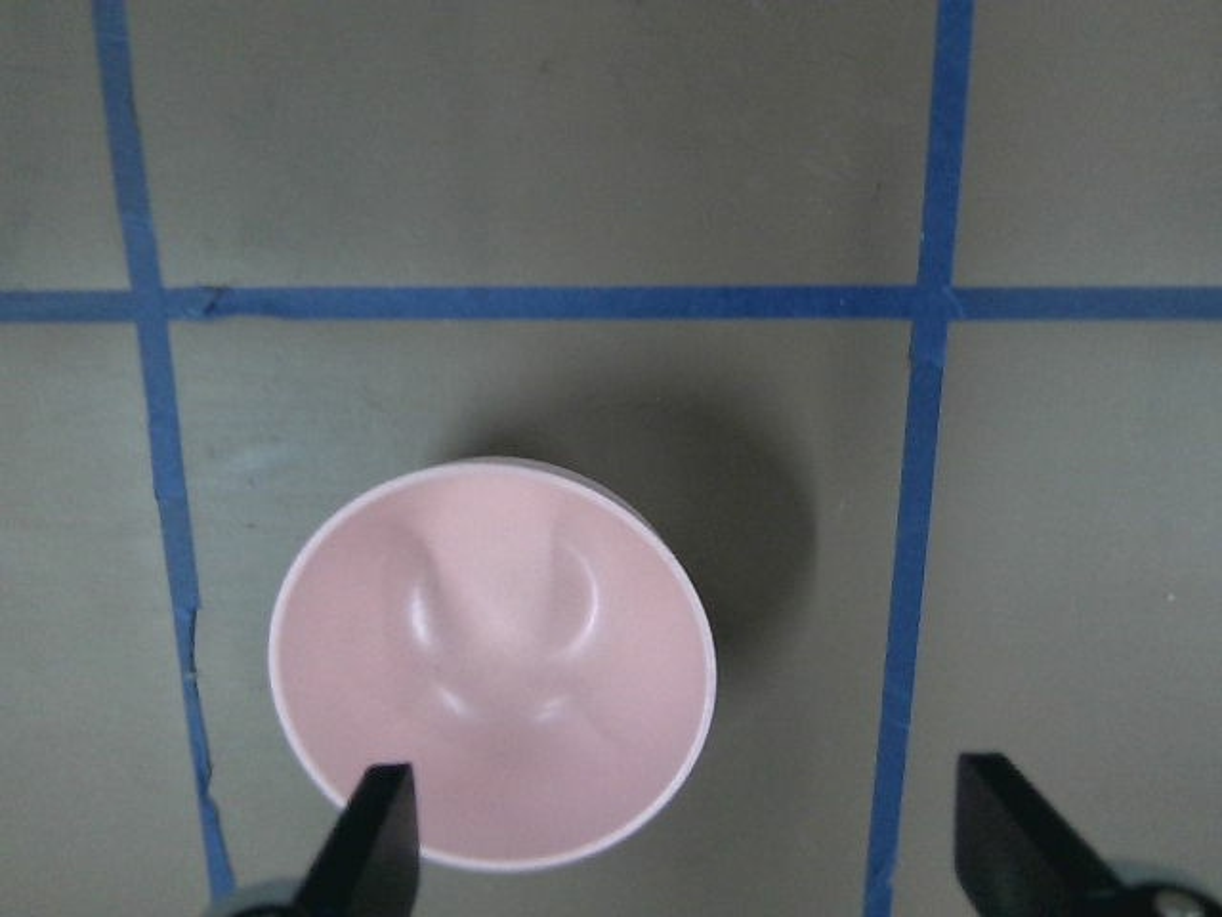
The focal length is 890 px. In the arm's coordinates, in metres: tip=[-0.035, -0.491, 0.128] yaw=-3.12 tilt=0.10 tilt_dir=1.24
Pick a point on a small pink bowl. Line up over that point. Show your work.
Small pink bowl: pixel (485, 625)
Going straight down, the gripper lands at: (671, 604)
Error right in the picture: about -0.060 m
Error up in the picture: about -0.020 m
Picture right, in the arm's axes = (cos(yaw), sin(yaw)) = (cos(-3.12), sin(-3.12)) = (-1.000, -0.022)
Picture up, in the arm's axes = (-sin(yaw), cos(yaw)) = (0.022, -1.000)
Move = error right * picture right + error up * picture up = -0.060 * (-1.000, -0.022) + (-0.020) * (0.022, -1.000) = (0.060, 0.021) m
Goal = tip + move = (-0.035, -0.491) + (0.060, 0.021) = (0.025, -0.470) m
Distance to move = sqrt(0.060^2 + 0.021^2) = 0.064 m
Lined up to begin with (within 0.02 m)? 0.064 >= 0.02, so no
